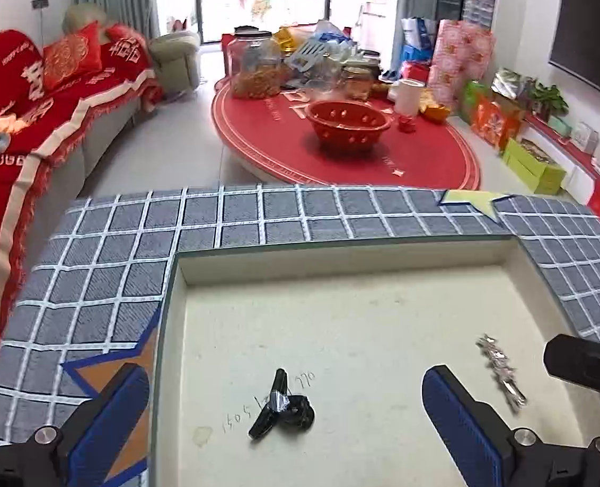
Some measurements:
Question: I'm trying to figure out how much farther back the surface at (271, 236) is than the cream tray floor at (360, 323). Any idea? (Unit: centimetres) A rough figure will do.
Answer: About 7 cm.

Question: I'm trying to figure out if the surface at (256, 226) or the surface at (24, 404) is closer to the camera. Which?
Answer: The surface at (24, 404).

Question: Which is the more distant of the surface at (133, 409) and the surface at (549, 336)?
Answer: The surface at (549, 336).

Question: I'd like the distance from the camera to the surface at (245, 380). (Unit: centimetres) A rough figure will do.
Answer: About 18 cm.

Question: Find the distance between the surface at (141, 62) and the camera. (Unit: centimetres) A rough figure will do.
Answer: About 154 cm.

